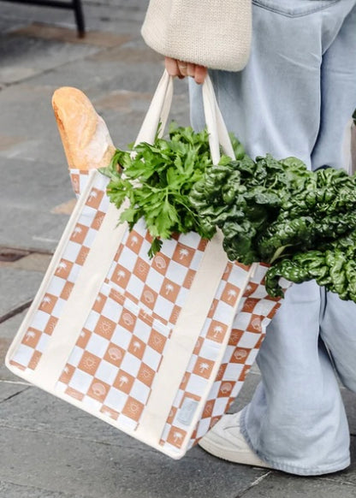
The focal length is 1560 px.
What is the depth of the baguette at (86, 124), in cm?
436.3
